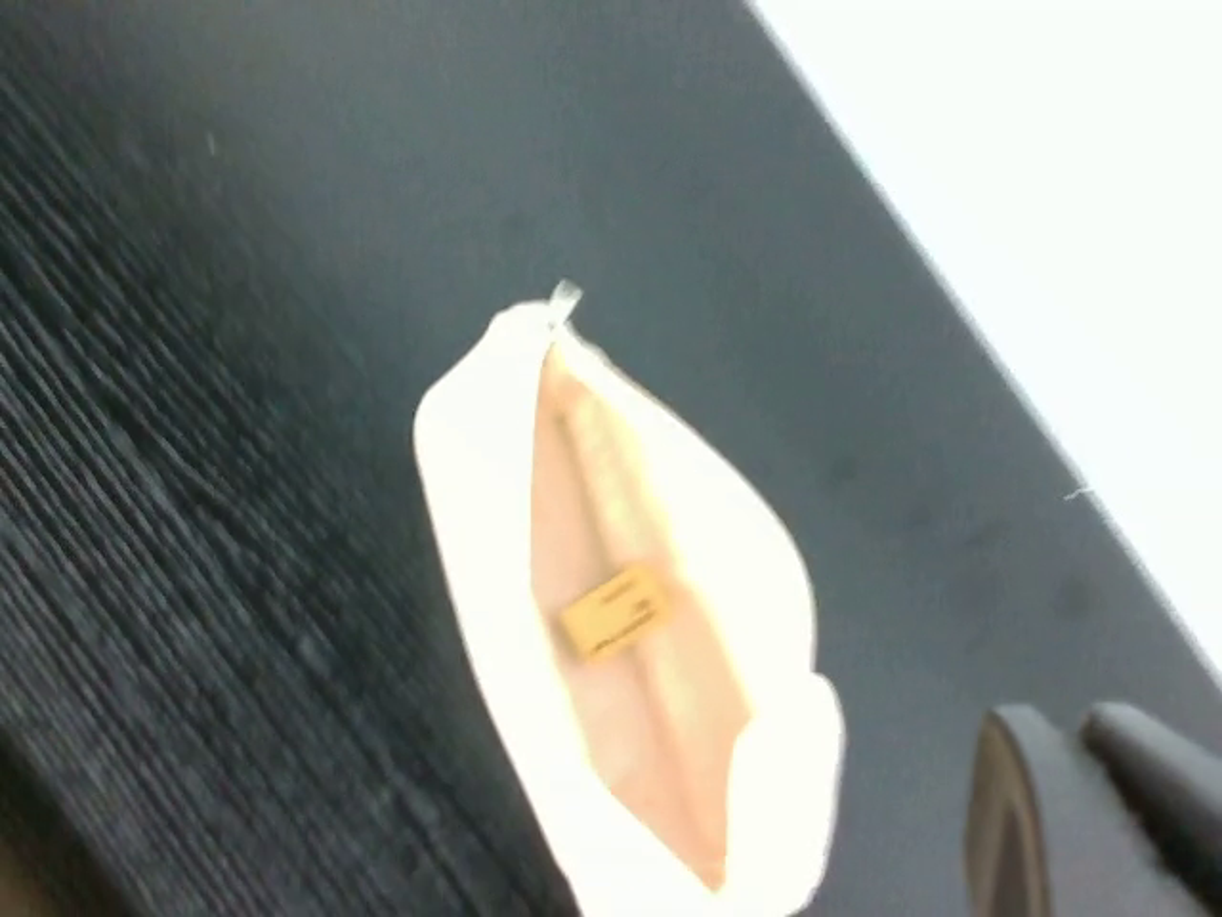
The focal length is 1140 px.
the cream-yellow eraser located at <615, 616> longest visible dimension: 39 mm
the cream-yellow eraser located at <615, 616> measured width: 23 mm
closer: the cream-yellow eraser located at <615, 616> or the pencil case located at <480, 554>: the pencil case
